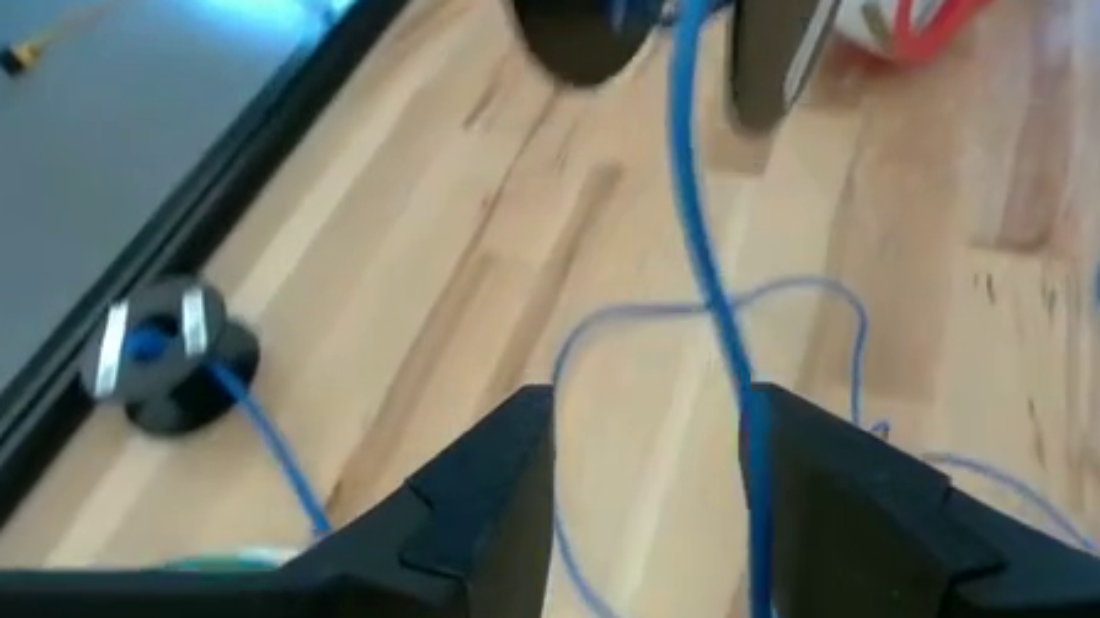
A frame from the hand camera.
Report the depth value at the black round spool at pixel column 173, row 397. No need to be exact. The depth is 35 cm.
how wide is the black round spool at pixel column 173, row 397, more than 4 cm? Yes.
